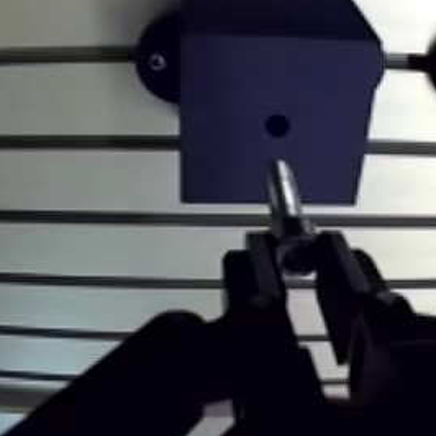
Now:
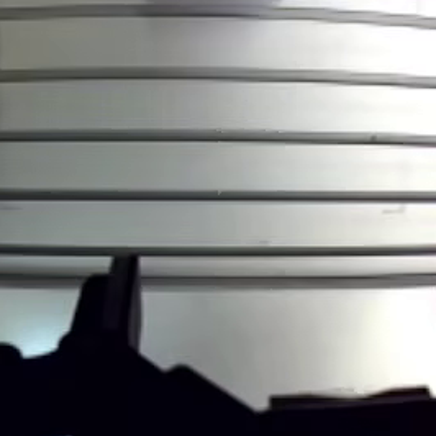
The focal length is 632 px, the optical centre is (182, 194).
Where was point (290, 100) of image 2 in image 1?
hidden
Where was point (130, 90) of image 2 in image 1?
[104, 237]
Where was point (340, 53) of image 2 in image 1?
[398, 194]
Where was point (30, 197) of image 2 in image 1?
out of view
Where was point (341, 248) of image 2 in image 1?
hidden
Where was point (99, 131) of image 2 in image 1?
[68, 273]
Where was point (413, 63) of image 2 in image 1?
out of view
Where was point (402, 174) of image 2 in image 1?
out of view
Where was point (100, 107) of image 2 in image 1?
[67, 252]
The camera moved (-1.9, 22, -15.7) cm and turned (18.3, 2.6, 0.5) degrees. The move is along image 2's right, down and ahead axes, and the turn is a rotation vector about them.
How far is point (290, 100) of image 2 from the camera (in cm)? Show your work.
Same point in image 1: hidden, so can't triangulate
Depth by eye ≈ 49.6 cm
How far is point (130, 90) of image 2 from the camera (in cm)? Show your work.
Same point in image 1: (104, 237)
Lens distortion: small
With the camera's turn undone = (104, 237) rotated by (-18.3, -2.6, -0.5) degrees = (69, 454)
Parallax in y = 454 - 90 = 364 px
Pixels from centre = 454 - 194 = 260 px
Depth = (focal length · move down - pixels from centre · move ahead) / parallax = (632 · 22 - 260 · (-15.7)) / 364 = (13904 - (-4082)) / 364 = 17986 / 364 = 49.4 cm
